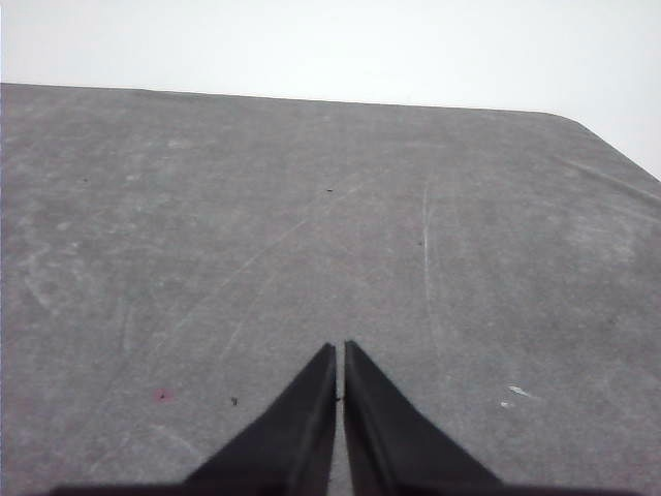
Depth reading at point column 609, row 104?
71.5 centimetres

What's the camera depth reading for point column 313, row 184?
46.4 centimetres

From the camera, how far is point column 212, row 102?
65.1 centimetres

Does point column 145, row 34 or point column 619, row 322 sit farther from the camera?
point column 145, row 34

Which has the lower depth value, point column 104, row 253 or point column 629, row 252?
point column 104, row 253

